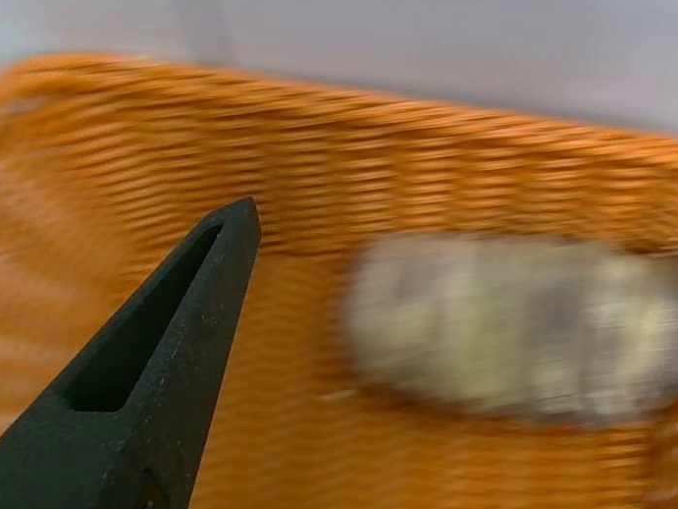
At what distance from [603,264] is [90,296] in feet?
0.640

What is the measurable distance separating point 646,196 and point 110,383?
19.7cm

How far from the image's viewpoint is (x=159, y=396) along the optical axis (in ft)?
0.287

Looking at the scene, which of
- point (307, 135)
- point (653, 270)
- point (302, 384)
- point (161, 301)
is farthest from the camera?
point (302, 384)

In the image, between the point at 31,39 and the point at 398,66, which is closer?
the point at 398,66

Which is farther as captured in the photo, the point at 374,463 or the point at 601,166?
the point at 374,463

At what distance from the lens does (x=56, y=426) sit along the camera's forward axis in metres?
0.082

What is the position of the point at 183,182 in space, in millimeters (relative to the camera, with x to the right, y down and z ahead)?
(-61, -29, 270)

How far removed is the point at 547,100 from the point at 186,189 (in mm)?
148

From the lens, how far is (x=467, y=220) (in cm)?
24.8

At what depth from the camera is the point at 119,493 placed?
76mm

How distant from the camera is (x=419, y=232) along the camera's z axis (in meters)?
0.256

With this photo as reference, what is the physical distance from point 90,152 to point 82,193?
16 mm

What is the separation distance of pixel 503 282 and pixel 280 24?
11.5 centimetres

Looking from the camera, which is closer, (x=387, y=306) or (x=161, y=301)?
(x=161, y=301)

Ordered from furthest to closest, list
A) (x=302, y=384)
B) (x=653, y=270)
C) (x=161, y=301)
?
1. (x=302, y=384)
2. (x=653, y=270)
3. (x=161, y=301)

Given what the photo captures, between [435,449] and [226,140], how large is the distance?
0.144 meters

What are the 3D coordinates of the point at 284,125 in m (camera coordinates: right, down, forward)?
(-0.019, -0.046, 0.234)

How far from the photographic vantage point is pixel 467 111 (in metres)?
0.220

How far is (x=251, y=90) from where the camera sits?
23.0 cm

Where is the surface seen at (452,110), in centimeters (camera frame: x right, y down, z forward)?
(4.0, -5.1, 22.1)

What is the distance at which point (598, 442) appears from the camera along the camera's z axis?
0.814 feet

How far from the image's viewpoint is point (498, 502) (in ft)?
0.796
